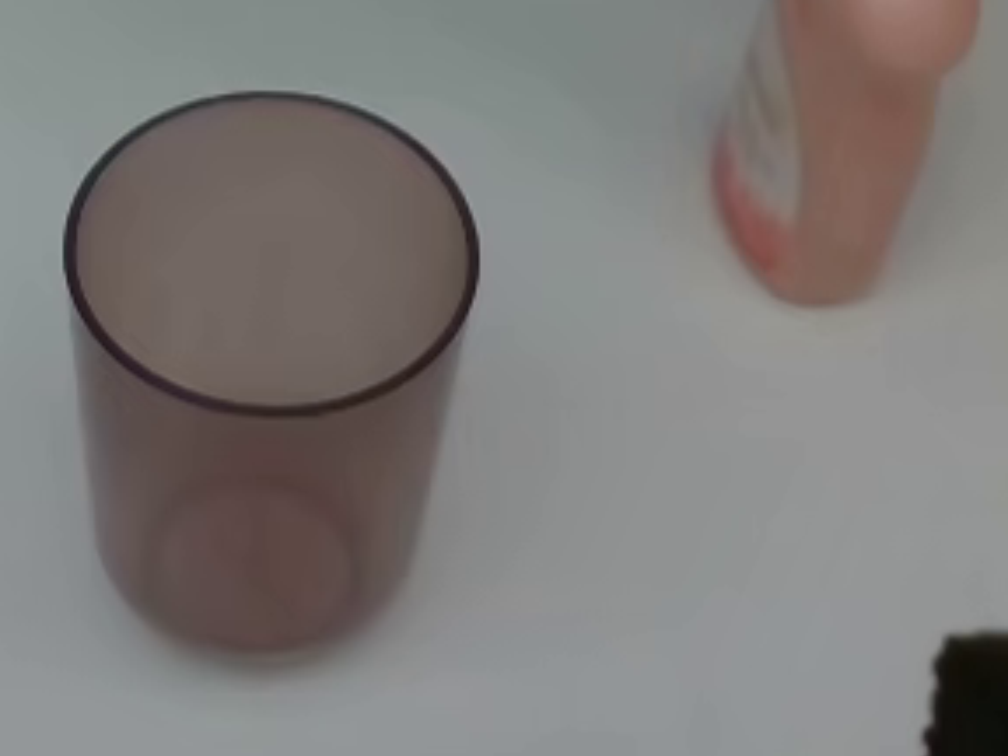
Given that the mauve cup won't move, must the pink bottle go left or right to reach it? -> left
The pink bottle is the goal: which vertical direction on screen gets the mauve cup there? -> up
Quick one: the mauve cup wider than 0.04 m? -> yes
